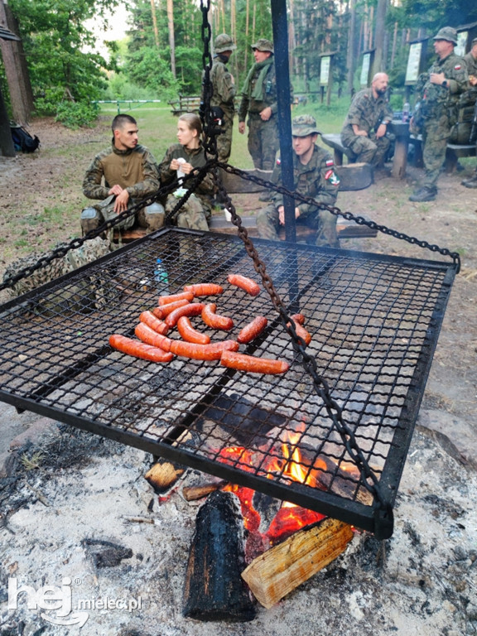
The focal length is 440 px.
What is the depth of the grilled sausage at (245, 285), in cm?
299.2
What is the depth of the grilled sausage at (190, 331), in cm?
252.5
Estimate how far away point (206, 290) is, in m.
3.014
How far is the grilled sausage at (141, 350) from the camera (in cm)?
235.7
